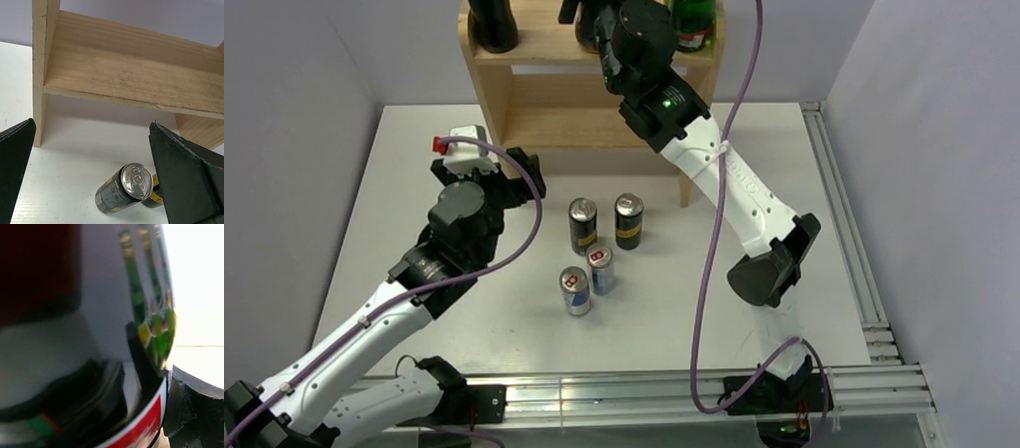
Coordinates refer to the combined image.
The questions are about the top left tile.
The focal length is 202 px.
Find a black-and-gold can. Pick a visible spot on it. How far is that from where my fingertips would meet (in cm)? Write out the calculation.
Where the fingertips would meet: at (91, 125), depth ≈ 14.9 cm
Black-and-gold can: at (127, 189), depth ≈ 29.4 cm
Forward = object depth − fingertip depth = 29.4 − 14.9 = 14.5 cm
Right of the fingertips ≈ 4.7 cm
Down from the fingertips ≈ 11.0 cm
Distance = √(forward² + right² + down²) = √(14.5² + 4.7² + 11.0²) = 18.8 cm
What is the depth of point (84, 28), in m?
0.374
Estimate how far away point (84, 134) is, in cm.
48.9
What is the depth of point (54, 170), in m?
0.423
